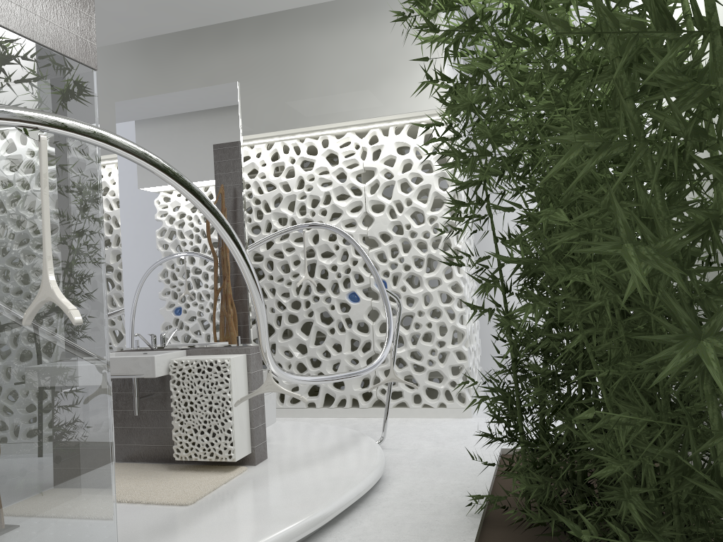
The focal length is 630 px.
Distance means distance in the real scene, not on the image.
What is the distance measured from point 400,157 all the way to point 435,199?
59cm

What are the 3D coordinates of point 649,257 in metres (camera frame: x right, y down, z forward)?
(0.48, -0.02, 1.05)

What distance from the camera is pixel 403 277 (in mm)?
6645

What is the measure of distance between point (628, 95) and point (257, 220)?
20.0ft

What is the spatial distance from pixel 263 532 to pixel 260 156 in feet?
17.7

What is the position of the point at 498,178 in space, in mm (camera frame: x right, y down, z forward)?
(583, -394, 2658)

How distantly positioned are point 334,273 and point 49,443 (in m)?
4.36

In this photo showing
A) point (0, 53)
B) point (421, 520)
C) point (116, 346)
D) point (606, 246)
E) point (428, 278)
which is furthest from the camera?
point (116, 346)

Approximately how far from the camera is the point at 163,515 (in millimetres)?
3577

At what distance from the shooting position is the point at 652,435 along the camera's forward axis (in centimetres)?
167

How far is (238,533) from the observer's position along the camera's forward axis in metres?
3.23

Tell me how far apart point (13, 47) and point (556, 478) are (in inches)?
127

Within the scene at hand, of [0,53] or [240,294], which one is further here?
[240,294]

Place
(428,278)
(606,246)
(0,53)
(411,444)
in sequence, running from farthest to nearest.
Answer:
1. (428,278)
2. (411,444)
3. (0,53)
4. (606,246)

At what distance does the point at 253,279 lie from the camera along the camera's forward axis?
2849 mm

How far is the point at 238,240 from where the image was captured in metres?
2.63

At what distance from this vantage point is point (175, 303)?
486 centimetres

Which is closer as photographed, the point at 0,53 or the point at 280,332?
the point at 0,53

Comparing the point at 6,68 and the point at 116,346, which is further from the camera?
the point at 116,346

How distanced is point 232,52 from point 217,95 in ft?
7.57

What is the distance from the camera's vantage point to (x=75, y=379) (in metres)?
2.87

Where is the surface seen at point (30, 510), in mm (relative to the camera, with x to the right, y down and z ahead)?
(-1365, 989, 2583)

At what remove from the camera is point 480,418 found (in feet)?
20.9
